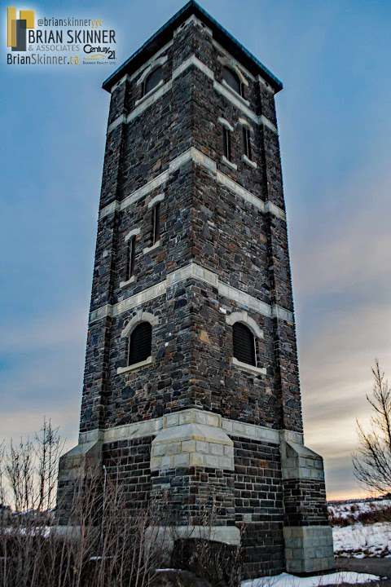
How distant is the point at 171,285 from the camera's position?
1295cm

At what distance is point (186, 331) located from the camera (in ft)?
39.2

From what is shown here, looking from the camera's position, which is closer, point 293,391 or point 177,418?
point 177,418

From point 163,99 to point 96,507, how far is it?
1347 centimetres

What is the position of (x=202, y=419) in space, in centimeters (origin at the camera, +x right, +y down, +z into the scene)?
(16, 294, 1115)

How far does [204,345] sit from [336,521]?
20.0 meters

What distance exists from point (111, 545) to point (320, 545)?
26.2 feet

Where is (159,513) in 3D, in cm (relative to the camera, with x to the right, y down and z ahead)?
(-78, 472, 1023)

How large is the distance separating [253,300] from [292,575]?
24.1 ft

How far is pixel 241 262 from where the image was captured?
1484cm

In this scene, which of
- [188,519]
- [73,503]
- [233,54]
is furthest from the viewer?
[233,54]

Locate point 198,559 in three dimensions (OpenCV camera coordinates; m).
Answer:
(0.05, 4.36, 7.80)

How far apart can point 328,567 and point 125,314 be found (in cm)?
883

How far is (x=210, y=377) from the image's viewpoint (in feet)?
38.8

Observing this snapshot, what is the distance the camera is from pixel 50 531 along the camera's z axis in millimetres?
6676

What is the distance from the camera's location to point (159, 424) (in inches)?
465

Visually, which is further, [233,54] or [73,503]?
[233,54]

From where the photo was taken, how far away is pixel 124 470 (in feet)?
40.8

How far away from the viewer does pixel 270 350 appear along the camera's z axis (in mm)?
14562

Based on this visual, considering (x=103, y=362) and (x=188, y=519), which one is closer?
(x=188, y=519)

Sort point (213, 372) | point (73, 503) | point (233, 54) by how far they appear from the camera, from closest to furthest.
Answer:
point (73, 503), point (213, 372), point (233, 54)

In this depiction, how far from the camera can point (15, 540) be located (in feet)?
21.0

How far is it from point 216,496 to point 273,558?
298cm
